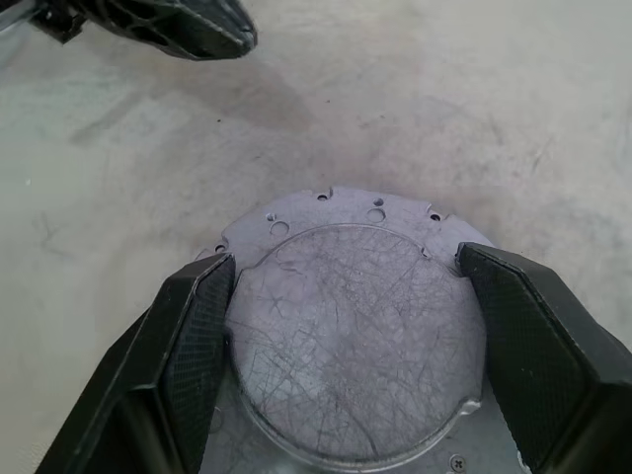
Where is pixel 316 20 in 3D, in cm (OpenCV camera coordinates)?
(0.3, -10.3, 18.4)

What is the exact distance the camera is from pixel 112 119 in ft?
0.506

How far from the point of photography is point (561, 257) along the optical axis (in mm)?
125

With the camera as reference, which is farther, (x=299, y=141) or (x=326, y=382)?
(x=299, y=141)

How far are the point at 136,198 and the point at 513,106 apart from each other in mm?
152

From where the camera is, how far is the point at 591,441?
0.058m

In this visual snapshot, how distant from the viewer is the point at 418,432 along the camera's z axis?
77mm

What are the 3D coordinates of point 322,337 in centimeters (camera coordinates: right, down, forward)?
(0.3, 2.3, 8.7)

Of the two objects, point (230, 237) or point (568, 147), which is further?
point (568, 147)

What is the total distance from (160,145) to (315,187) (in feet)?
0.202

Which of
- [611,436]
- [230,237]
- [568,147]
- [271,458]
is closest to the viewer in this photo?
[611,436]

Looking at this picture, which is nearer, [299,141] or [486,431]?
[486,431]

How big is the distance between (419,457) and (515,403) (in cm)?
2.2

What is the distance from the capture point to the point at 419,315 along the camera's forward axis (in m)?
0.089

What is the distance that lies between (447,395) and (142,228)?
106 millimetres

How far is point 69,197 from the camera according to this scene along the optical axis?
13.8 centimetres

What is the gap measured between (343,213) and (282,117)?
0.064 m

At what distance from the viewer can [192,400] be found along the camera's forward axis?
6.8cm

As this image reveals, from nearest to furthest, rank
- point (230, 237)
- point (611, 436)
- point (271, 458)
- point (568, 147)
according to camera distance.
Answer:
point (611, 436)
point (271, 458)
point (230, 237)
point (568, 147)

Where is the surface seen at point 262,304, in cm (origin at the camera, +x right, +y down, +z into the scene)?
(-1.2, 1.6, 9.3)

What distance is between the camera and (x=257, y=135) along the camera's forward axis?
0.150m

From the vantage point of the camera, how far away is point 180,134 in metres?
0.149

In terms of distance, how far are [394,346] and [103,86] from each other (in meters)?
0.160
